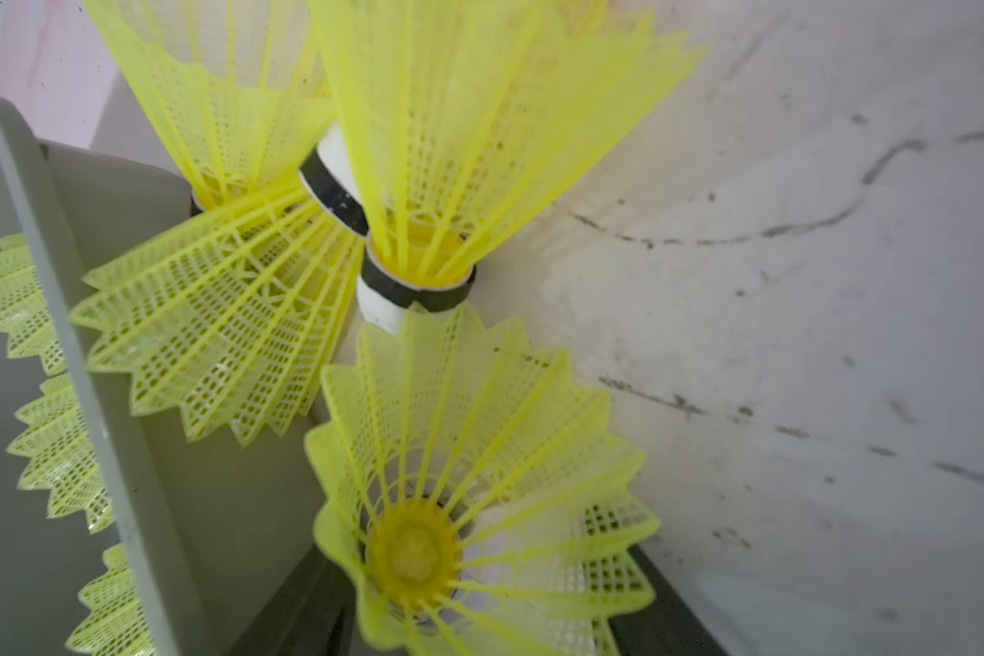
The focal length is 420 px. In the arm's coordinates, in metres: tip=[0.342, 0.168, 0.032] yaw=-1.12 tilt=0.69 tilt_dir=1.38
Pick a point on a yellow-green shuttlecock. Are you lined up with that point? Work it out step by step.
Yellow-green shuttlecock: pixel (16, 315)
Spot straight below the gripper: (507, 503)
Error right in the picture ≈ -0.171 m
Error up in the picture ≈ 0.041 m
Picture right, in the arm's axes = (cos(yaw), sin(yaw)) = (cos(-1.12), sin(-1.12)) = (0.436, -0.900)
Picture up, in the arm's axes = (-sin(yaw), cos(yaw)) = (0.900, 0.436)
Move = error right × picture right + error up × picture up = -0.171 × (0.436, -0.900) + 0.041 × (0.900, 0.436) = (-0.038, 0.172) m
Goal = tip + move = (0.342, 0.168) + (-0.038, 0.172) = (0.304, 0.340) m
Distance to move = √((-0.038)² + 0.172²) = 0.176 m
Lined up (within 0.02 m)? 0.176 ≥ 0.02, so no
